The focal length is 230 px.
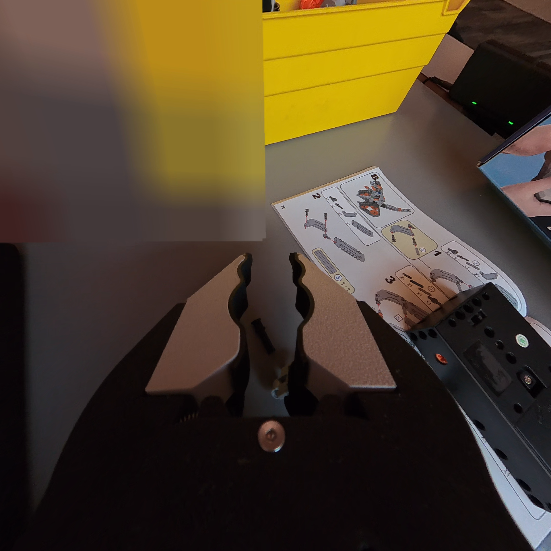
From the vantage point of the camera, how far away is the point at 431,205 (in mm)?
226

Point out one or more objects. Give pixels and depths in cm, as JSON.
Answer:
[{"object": "grey table", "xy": [89, 298], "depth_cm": 16.0}, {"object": "blue box", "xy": [525, 178], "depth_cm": 19.0}, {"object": "black holed box", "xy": [492, 358], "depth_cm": 12.7}, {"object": "small black pin", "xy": [262, 335], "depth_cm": 15.5}, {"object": "printed instruction sheet", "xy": [387, 238], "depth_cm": 20.1}, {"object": "yellow bin", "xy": [343, 74], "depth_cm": 21.3}]

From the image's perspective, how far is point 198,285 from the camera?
17.0 cm

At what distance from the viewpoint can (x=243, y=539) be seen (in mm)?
38

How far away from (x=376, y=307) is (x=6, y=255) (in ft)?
0.853

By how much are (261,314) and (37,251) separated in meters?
0.174

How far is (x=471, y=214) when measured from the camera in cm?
22.4

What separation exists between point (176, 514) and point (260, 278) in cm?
14.2

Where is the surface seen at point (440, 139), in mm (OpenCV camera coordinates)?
(199, -164, 278)

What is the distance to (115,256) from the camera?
6.91 inches

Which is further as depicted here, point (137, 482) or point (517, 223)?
point (517, 223)

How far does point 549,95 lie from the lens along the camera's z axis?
0.255m

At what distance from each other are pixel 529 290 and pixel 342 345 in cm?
21.8

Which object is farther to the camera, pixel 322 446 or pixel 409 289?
pixel 409 289

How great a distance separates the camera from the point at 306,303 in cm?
10.2

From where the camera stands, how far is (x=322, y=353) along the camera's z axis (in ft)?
0.240

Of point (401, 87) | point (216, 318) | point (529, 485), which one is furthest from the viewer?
point (401, 87)

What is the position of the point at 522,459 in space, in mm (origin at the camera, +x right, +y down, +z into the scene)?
(126, 93, 117)
